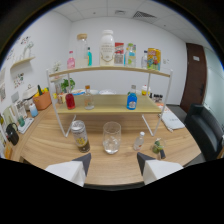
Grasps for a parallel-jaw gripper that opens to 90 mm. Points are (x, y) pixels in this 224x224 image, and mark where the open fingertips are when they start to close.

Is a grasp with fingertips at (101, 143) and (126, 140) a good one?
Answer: No

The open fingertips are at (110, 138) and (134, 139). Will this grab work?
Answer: No

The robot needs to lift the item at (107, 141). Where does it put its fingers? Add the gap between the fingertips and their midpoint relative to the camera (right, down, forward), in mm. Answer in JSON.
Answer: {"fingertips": [[100, 133], [123, 133]], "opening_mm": 85, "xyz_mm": [0, 77, 311]}

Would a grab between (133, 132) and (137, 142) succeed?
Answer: No

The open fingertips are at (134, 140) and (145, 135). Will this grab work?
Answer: Yes

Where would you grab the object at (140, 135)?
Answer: [[135, 135], [144, 141]]

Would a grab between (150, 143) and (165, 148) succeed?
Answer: Yes

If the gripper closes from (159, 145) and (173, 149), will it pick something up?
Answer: No

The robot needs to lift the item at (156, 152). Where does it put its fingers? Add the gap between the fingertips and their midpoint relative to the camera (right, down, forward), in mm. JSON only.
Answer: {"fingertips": [[149, 147], [165, 148]], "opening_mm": 86, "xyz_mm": [209, 162, 334]}

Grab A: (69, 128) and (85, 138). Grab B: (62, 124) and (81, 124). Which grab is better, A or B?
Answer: A

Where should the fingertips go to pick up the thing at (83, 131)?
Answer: [[68, 130], [89, 133]]

